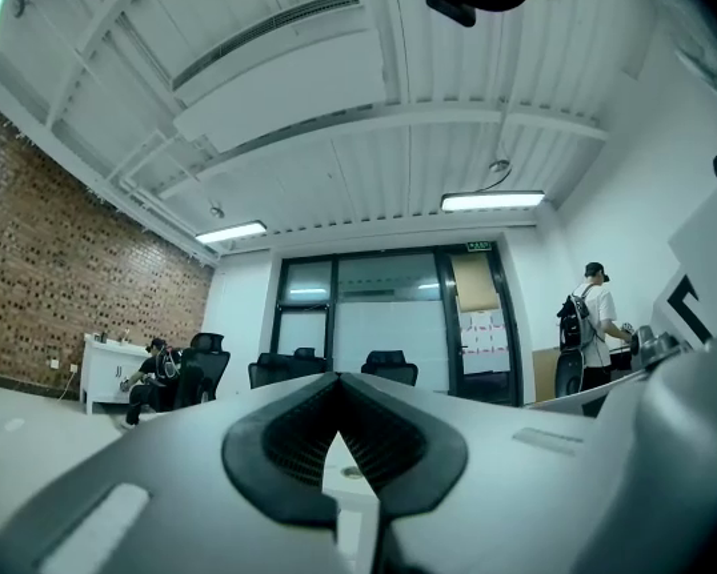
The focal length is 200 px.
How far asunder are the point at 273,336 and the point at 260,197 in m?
2.022

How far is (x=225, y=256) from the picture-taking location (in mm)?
3224

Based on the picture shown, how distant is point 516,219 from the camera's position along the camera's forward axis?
245.3 centimetres

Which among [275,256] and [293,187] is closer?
[293,187]

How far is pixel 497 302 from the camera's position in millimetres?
2540

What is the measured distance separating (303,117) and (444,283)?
255.5 centimetres

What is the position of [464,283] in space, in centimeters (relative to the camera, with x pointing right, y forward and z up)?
(150.1, 271.2, 4.7)

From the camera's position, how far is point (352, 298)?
2.949 m

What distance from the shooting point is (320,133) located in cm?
134.9

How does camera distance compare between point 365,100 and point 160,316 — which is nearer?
point 365,100

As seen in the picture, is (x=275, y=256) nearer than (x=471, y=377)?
No

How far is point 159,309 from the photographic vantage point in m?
2.077

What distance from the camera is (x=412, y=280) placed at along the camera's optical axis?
289.4 cm

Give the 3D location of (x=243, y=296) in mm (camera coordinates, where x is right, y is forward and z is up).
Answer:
(-1817, 2859, -163)

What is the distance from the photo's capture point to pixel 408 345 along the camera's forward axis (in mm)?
2602

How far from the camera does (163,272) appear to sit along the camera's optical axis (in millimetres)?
2155

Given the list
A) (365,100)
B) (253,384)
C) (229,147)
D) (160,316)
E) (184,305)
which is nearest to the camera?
(365,100)

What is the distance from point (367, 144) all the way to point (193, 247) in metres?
3.071

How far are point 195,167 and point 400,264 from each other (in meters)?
2.999

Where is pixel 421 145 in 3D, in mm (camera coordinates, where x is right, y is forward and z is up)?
(645, 1671, 1356)

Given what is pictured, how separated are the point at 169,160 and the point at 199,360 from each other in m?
2.218

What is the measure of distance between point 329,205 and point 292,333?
193.2cm

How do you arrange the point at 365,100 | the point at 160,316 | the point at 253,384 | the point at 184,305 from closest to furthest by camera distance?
the point at 365,100 → the point at 253,384 → the point at 160,316 → the point at 184,305
